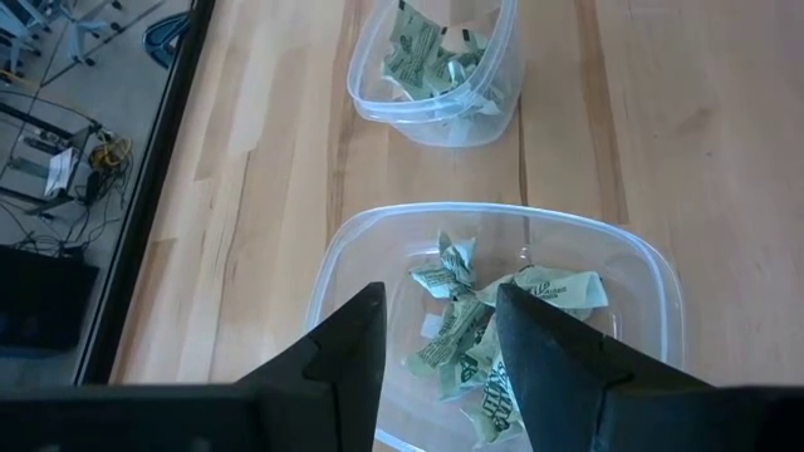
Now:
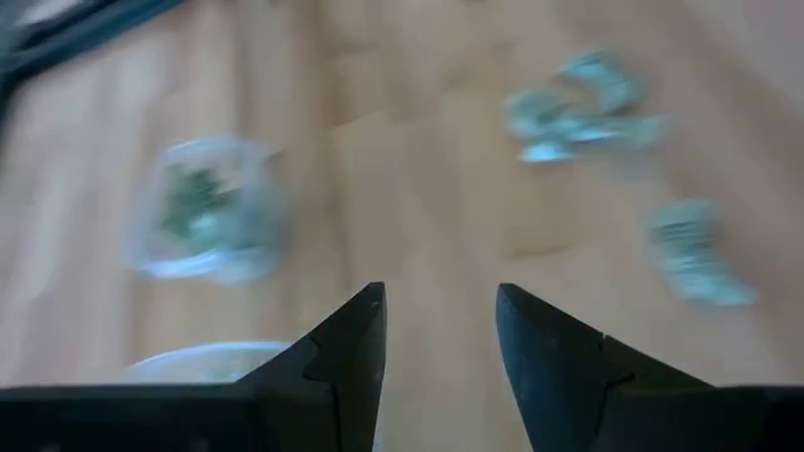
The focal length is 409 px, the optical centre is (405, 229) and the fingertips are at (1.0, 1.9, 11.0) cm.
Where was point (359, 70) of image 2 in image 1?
out of view
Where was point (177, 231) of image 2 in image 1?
[402, 78]
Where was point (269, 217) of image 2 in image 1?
[511, 70]
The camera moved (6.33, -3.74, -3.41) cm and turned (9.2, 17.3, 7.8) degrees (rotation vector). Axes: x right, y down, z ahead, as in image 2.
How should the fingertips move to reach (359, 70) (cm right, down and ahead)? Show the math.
Same point in image 1: out of view, so can't triangulate
Estimated depth ≈ 32.0 cm
Right of the camera = (x − centre x) × depth / focal length = (359 − 405) × 32.0 / 409 = -3.6 cm
Down from the camera = (y − centre y) × depth / focal length = (70 − 229) × 32.0 / 409 = -12.4 cm
From the fingertips = (right, down, depth) − fingertips = (-3.6, -12.4, 32.0) − (1.0, 1.9, 11.0) = (-4.6, -14.3, 21.0) cm
Between the fingers? no
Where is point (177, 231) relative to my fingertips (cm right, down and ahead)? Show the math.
Same point in image 1: (402, 78)
Lens distortion: small
With the camera's turn undone = (402, 78) rotated by (-9.2, -17.3, -7.8) degrees = (261, 153)
Parallax in x = 261 − 177 = 84 px
Pixels from centre = 261 − 405 = -144 px
Depth = (focal length × move right − pixels from centre × move ahead) / parallax = (409 × 6.33 − (-144) × (-3.41)) / 84 = (2588.97 − 491.04) / 84 = 2097.93 / 84 = 25.0 cm
Right of the camera ≈ -14.1 cm
Down from the camera ≈ 0.1 cm
From the fingertips = (right, down, depth) − fingertips = (-14.1, 0.1, 25.0) − (1.0, 1.9, 11.0) = (-15.1, -1.8, 14.0) cm
Between the fingers? no
